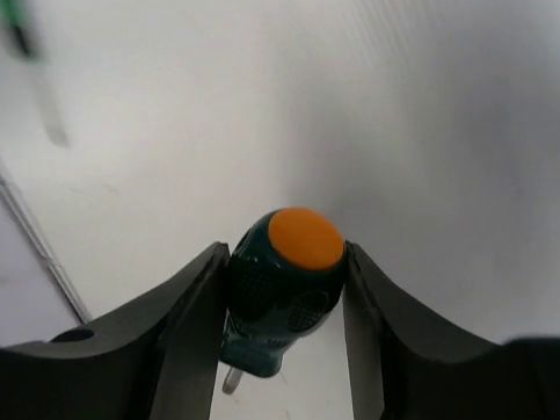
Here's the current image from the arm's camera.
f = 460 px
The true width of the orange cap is 2.2 cm.
